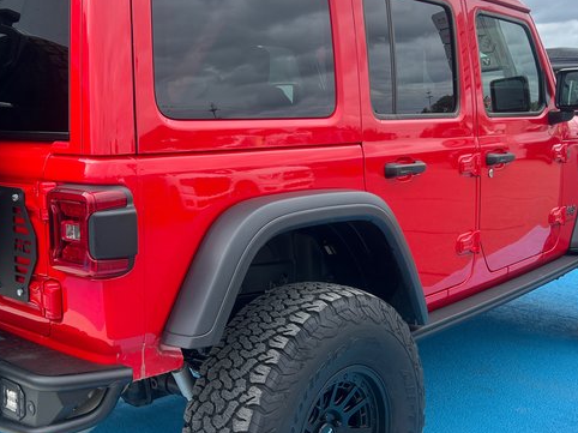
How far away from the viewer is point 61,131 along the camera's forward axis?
6.06 ft

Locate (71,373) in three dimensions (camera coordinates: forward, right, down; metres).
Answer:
(1.75, -0.57, 0.41)

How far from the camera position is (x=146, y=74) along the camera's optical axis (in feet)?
5.92

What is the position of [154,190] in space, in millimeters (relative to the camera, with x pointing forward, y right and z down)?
(1797, -361, -71)

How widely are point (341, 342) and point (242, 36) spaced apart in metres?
0.99

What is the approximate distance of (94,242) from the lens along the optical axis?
1643 millimetres

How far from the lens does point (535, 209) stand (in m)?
3.58

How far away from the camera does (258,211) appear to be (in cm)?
195

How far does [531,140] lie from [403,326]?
1.61 meters

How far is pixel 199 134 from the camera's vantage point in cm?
193

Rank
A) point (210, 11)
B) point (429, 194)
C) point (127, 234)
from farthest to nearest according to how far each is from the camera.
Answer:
point (429, 194), point (210, 11), point (127, 234)

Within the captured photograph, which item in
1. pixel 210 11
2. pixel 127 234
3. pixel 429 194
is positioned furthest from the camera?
pixel 429 194

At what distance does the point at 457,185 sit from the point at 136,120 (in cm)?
160

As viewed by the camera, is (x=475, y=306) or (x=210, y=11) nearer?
(x=210, y=11)

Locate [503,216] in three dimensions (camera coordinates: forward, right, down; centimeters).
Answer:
(331, 102, 0)

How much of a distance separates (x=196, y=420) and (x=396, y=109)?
4.66ft

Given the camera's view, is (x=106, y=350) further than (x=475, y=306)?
No

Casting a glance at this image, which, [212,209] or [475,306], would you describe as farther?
[475,306]

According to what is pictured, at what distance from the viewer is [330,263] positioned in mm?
2736

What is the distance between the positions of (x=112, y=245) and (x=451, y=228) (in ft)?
5.55

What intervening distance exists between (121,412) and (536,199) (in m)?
2.37

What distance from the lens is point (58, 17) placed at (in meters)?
1.83

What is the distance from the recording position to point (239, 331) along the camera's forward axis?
204 cm
